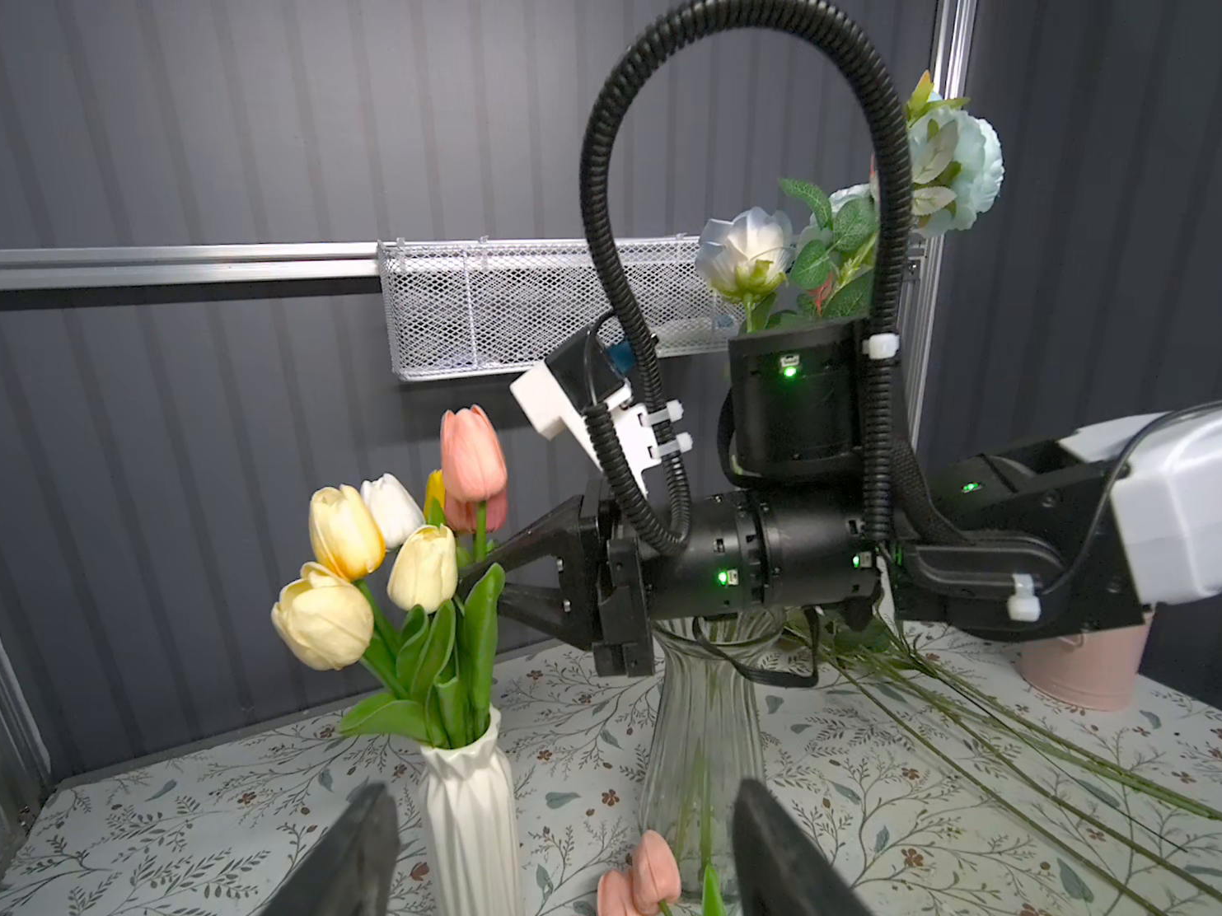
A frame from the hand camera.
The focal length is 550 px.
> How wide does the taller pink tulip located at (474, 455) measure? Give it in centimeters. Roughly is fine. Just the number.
3
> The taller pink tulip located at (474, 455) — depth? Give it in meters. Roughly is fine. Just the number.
0.30
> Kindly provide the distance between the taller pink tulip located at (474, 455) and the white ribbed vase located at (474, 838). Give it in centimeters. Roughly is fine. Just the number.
22
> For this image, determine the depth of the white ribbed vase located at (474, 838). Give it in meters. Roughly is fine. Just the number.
0.34
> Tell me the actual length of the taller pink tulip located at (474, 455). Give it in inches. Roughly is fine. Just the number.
2
